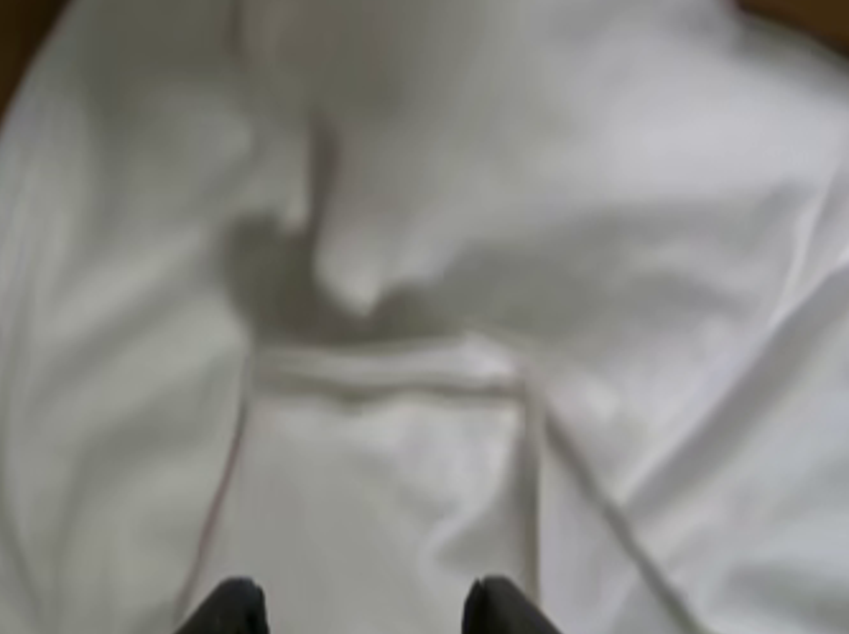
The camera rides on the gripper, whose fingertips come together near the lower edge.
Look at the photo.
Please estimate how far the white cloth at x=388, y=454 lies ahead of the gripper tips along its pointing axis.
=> 8.8 centimetres ahead.
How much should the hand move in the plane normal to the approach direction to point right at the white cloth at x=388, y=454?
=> It's 0.6 centimetres to the right and 3.9 centimetres down.
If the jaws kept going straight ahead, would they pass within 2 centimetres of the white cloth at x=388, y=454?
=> No
